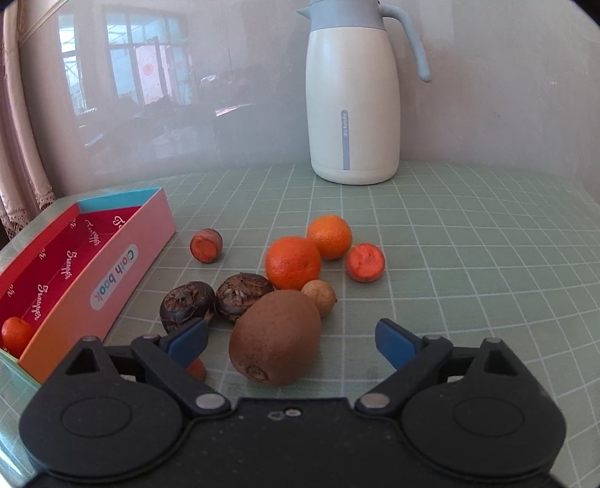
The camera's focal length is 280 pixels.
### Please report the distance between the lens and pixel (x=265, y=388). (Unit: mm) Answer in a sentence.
From the lens, pixel (x=265, y=388) is about 153 mm away.

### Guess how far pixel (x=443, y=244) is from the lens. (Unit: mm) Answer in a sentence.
The camera sees pixel (x=443, y=244) at a depth of 243 mm.

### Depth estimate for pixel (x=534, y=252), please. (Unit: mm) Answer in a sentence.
The camera sees pixel (x=534, y=252) at a depth of 214 mm.

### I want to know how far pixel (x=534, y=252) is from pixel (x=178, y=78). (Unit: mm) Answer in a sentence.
The distance of pixel (x=534, y=252) from pixel (x=178, y=78) is about 596 mm.

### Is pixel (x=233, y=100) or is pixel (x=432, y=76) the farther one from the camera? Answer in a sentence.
Of pixel (x=233, y=100) and pixel (x=432, y=76), the one with the larger depth is pixel (x=233, y=100).

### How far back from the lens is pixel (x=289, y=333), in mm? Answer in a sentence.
Pixel (x=289, y=333) is at a depth of 137 mm.

